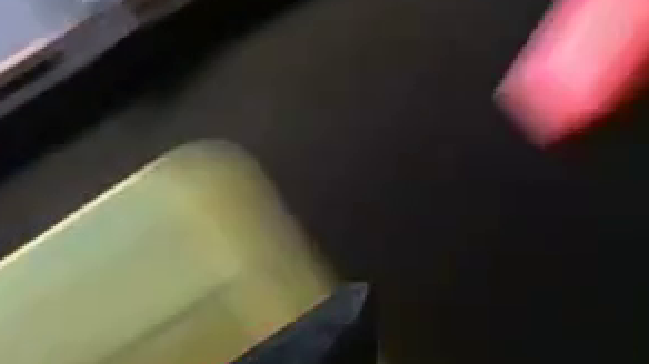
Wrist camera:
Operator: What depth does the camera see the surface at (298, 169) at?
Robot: roughly 26.4 cm
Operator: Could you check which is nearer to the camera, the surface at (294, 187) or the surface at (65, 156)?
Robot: the surface at (294, 187)
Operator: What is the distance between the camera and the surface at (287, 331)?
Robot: roughly 8.8 cm
